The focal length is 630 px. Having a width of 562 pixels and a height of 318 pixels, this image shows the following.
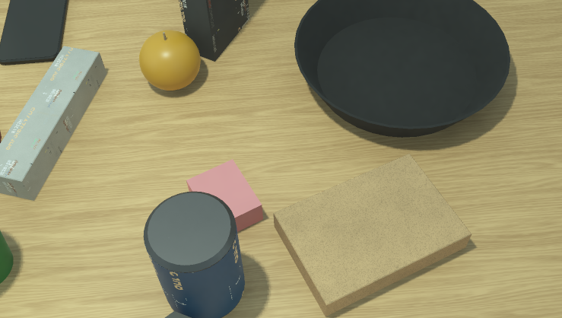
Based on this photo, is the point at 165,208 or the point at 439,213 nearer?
the point at 165,208

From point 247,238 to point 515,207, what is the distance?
0.892 feet

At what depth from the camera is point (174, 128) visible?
702 mm

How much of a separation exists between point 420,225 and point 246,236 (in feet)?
0.55

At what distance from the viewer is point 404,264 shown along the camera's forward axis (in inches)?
22.40

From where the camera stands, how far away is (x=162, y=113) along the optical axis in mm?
716

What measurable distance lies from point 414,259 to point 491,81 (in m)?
0.25

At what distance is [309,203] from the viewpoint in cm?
60.9

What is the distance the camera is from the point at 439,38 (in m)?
0.77

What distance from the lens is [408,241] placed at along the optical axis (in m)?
0.58

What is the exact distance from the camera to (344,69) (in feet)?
2.44

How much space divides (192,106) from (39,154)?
173 mm

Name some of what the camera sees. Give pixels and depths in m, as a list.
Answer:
- box (369,233): 0.589 m
- can (196,255): 0.487 m
- block (230,192): 0.619 m

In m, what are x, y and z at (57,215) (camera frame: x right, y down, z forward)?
(-0.226, 0.057, 0.639)

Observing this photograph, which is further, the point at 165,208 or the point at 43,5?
the point at 43,5

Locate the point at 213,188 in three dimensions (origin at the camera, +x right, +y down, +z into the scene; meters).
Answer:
(-0.067, 0.029, 0.622)

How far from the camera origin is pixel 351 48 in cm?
76.5
